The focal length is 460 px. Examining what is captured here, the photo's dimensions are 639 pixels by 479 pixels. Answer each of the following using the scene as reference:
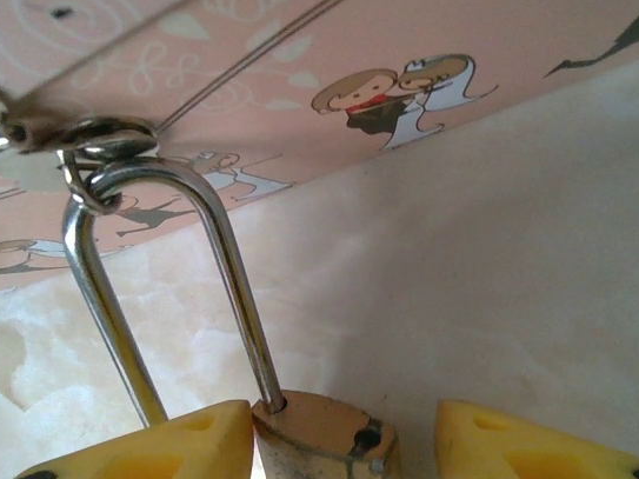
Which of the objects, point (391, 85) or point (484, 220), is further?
point (484, 220)

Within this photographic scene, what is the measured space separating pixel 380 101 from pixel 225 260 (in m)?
0.039

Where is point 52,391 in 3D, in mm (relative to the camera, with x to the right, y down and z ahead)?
(-86, 49, 151)

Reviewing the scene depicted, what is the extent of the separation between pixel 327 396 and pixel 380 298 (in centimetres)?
2.7

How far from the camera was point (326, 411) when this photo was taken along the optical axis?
0.099m

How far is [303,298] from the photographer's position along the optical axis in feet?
0.375

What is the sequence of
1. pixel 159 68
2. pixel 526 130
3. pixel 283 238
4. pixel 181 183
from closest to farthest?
pixel 159 68 < pixel 181 183 < pixel 526 130 < pixel 283 238

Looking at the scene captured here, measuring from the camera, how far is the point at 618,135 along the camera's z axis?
8.7 cm

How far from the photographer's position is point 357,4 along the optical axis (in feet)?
0.168

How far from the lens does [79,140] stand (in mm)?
62

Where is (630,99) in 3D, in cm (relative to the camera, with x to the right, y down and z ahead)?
(6.0, -2.7, 8.7)

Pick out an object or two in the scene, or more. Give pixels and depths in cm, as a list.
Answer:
- padlock [324,448]: 8.7 cm

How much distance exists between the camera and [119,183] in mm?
70

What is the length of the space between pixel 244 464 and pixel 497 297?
6.0cm

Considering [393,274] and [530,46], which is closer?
[530,46]

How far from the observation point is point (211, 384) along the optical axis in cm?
12.5

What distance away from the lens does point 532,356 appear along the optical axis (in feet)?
0.299

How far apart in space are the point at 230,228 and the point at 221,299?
46 mm
